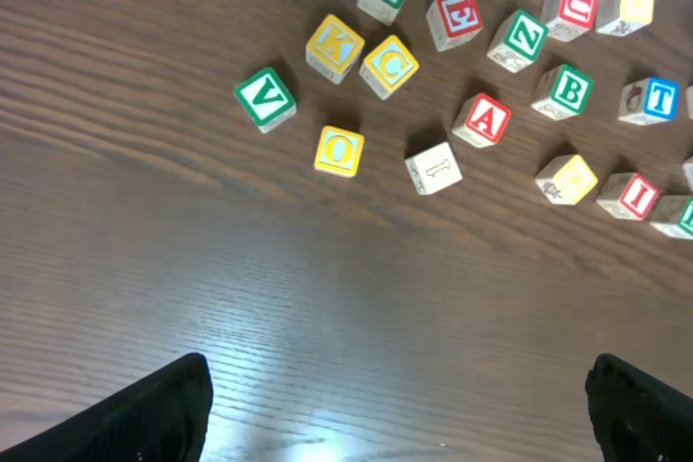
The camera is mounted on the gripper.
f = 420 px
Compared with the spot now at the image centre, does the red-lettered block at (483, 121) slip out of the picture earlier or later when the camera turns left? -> earlier
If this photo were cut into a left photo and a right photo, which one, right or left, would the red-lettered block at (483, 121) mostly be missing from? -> left
